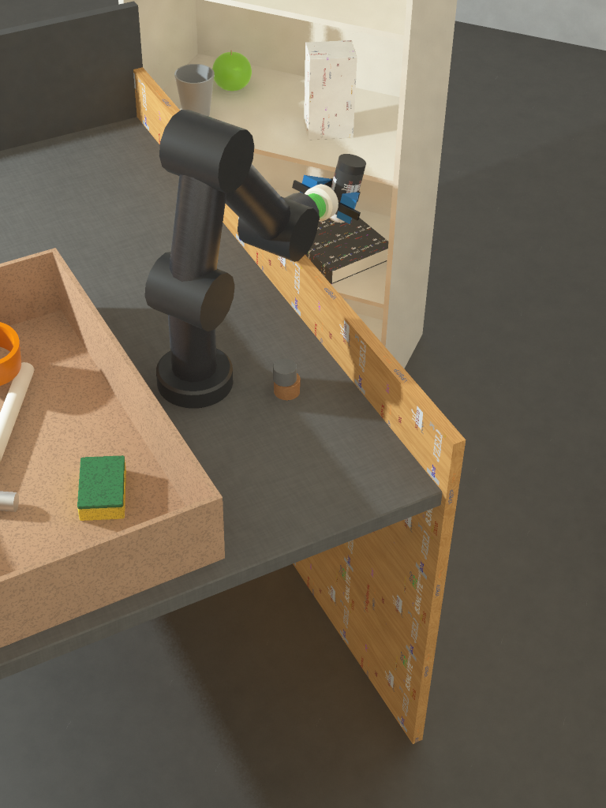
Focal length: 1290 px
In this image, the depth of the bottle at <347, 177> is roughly 2.15 m.
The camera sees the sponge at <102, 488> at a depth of 1.77 m.
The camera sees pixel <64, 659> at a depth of 2.37 m.
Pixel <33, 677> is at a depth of 2.34 m.
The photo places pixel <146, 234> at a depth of 2.26 m.
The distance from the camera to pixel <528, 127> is 3.75 m.
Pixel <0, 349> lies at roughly 2.02 m from the camera.
